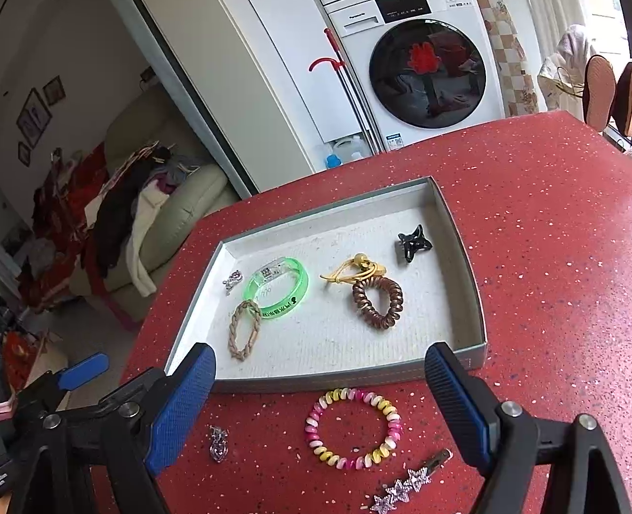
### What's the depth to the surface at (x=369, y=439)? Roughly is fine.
18 cm

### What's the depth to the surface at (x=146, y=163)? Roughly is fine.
113 cm

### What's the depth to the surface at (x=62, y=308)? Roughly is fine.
245 cm

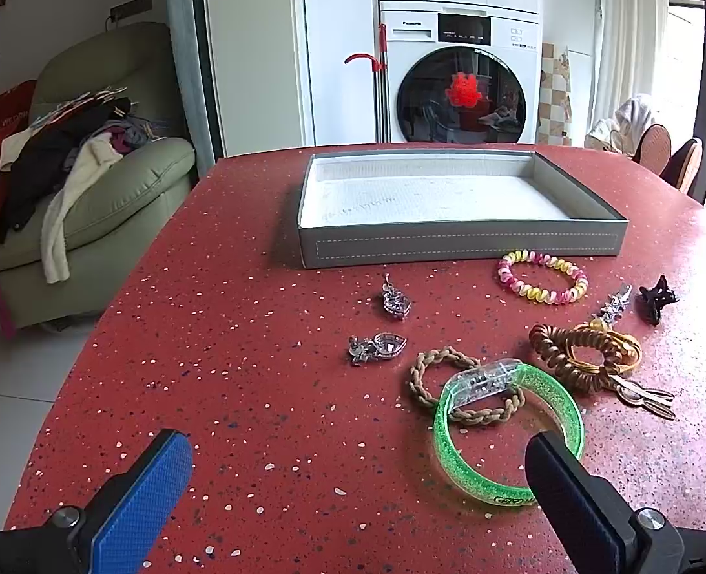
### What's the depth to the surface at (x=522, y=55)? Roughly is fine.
119 cm

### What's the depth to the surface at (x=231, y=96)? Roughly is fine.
107 cm

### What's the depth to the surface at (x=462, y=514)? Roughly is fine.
14 cm

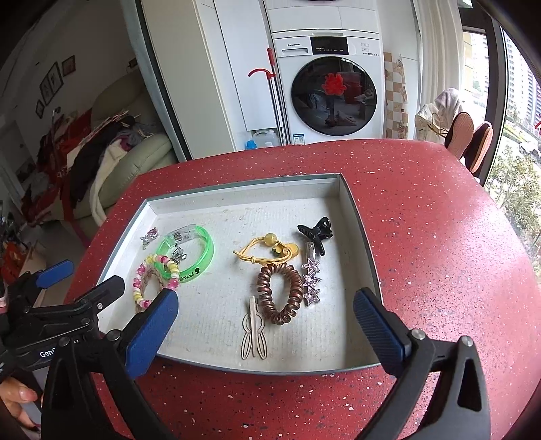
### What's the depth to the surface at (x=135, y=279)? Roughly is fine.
20 cm

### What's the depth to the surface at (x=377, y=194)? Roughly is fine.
25 cm

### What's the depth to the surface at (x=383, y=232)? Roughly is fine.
21 cm

